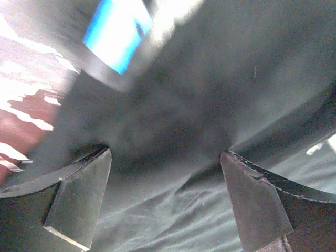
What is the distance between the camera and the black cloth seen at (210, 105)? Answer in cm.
~13.1cm

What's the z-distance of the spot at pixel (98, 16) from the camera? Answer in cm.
~9.6cm

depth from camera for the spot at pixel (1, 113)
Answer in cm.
~12.9cm

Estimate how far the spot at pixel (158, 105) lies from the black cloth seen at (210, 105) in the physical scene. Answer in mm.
~33mm

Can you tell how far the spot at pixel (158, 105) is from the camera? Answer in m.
~0.132m

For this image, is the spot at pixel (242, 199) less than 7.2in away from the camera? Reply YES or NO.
YES

